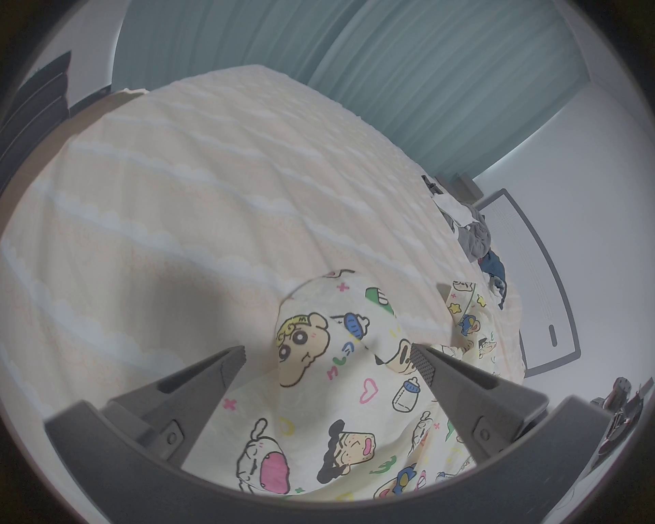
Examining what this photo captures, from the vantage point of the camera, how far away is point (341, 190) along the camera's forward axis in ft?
0.83

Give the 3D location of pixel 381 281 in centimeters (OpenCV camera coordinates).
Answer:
(6.3, 2.4, 20.2)

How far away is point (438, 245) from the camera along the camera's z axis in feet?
1.31

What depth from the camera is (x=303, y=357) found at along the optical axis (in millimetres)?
97

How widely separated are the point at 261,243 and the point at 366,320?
103 millimetres

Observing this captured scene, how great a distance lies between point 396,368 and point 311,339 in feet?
0.26

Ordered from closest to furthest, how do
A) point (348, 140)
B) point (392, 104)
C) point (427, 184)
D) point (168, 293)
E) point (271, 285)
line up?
point (168, 293) → point (271, 285) → point (348, 140) → point (427, 184) → point (392, 104)

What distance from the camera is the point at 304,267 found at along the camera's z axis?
0.505ft

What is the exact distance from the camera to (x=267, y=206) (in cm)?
16.4

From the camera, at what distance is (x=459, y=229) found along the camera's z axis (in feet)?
1.73

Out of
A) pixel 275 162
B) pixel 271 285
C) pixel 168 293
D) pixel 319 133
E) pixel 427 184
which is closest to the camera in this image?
pixel 168 293

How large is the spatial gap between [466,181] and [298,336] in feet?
6.90

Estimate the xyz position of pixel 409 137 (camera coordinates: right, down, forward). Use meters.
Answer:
(0.632, -0.947, 1.106)

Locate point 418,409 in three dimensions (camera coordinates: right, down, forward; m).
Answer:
(0.090, 0.146, 0.130)

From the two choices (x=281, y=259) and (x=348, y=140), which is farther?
(x=348, y=140)

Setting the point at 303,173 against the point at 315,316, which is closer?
the point at 315,316

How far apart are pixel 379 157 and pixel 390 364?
1.826ft

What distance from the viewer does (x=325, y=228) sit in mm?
195

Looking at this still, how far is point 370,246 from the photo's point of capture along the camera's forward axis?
0.733 feet

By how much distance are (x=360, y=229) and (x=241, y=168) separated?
16.4 centimetres

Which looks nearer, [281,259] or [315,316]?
[315,316]

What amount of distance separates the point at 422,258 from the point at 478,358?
0.19m

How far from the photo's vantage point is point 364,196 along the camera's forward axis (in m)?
0.28
